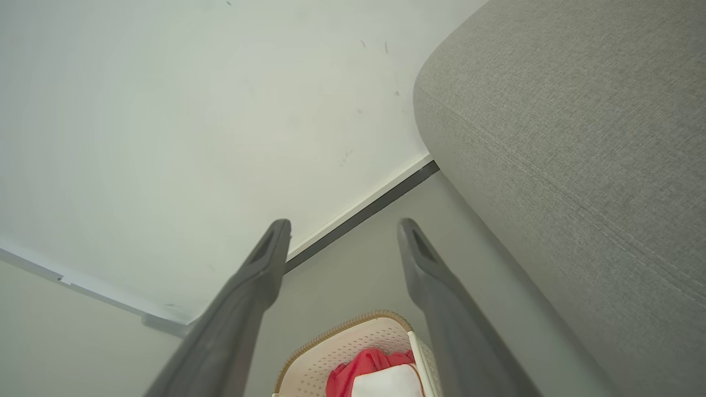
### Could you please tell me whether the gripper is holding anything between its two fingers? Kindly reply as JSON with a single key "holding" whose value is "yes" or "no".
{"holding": "no"}

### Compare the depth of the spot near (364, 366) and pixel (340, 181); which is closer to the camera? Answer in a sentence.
For the spot near (364, 366) versus pixel (340, 181), closer to the camera is the spot near (364, 366).

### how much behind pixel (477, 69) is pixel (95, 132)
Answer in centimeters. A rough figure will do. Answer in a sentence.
Measured from the camera, pixel (95, 132) sits behind pixel (477, 69) by 25 cm.

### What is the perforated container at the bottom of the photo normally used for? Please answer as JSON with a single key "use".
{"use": "holding or carrying items, such as laundry"}

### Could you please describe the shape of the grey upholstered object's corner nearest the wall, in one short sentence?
The corner is smoothly rounded.

